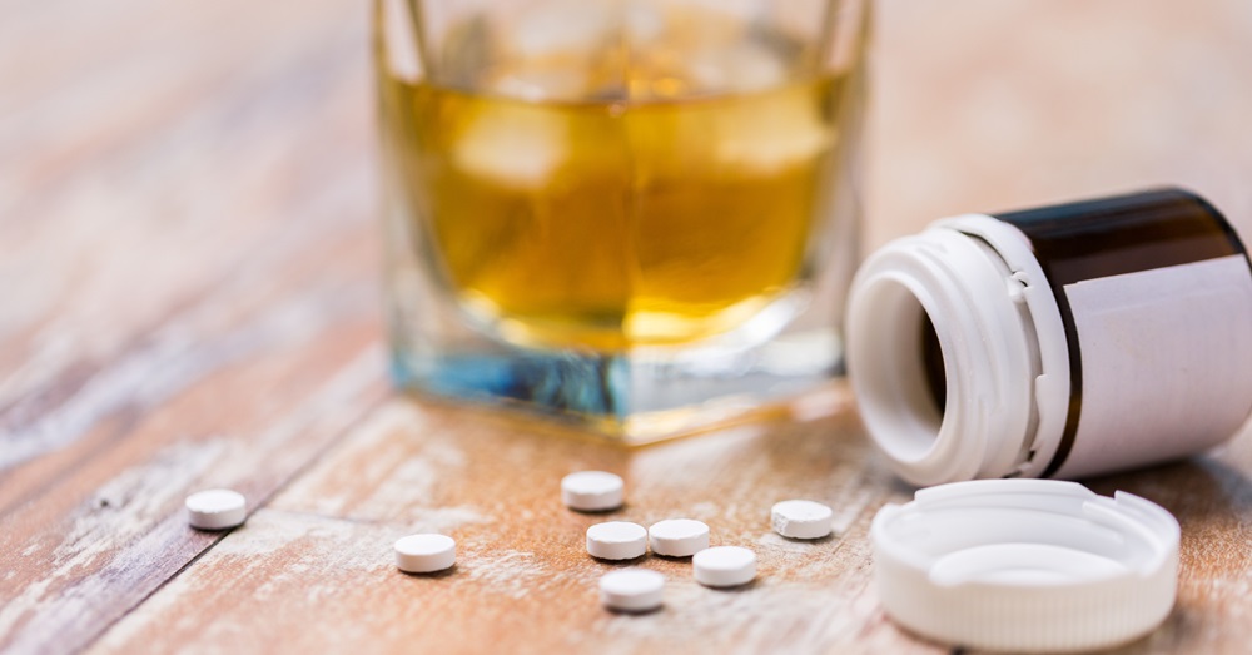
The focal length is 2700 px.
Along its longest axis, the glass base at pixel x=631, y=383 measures 0.078 meters.
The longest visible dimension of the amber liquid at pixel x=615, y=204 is 0.072 meters.
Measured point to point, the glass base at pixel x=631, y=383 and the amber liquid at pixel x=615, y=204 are 0.032 meters apart.
